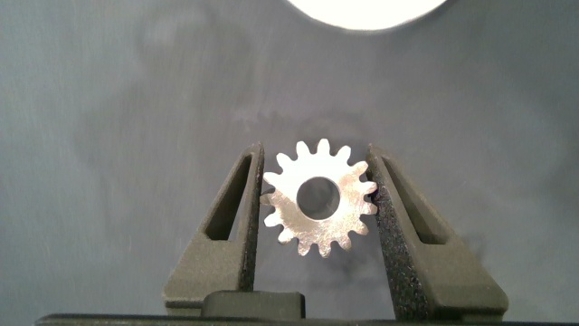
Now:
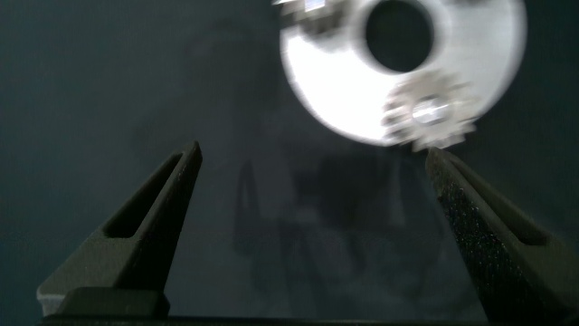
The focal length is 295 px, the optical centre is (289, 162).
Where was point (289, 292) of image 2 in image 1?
hidden
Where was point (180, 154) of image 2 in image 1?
on the gripper
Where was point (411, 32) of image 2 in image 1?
out of view
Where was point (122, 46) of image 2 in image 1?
out of view
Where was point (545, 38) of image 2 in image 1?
out of view
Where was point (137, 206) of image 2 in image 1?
on the gripper
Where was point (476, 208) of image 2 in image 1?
on the gripper
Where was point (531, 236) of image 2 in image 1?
on the gripper
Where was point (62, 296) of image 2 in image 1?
on the gripper
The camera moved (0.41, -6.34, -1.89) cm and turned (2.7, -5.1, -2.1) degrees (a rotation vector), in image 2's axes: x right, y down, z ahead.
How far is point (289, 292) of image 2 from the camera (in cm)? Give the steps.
Same point in image 1: hidden, so can't triangulate
Depth ≈ 19.2 cm
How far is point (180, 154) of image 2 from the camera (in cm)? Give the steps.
Same point in image 1: it moves with the camera, so can't triangulate
Depth ≈ 11.1 cm
